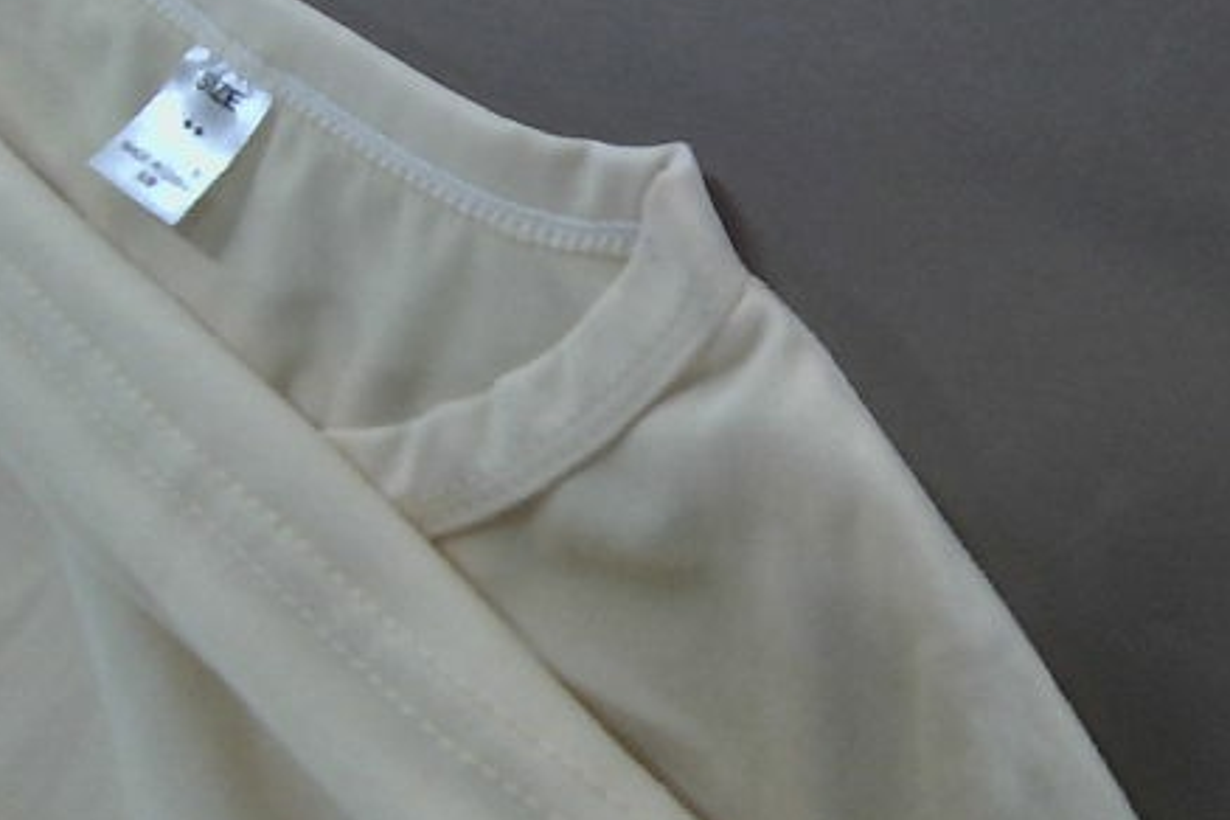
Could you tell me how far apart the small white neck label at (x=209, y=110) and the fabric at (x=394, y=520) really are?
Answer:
It comes to 7.7 cm.
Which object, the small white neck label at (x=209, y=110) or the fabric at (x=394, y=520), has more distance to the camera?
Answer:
the small white neck label
